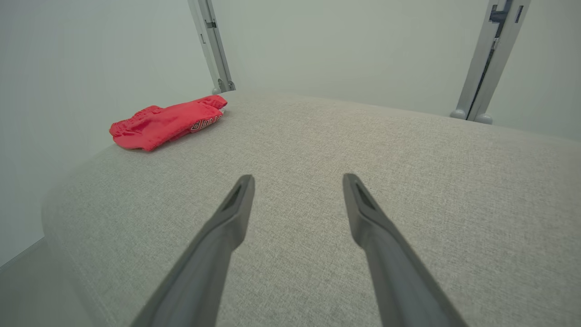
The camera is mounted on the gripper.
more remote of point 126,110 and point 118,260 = Point 126,110.
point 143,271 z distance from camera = 22.4 cm.
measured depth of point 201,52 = 92.5 cm.
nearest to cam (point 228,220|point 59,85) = Point 228,220.
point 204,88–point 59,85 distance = 48.6 cm.
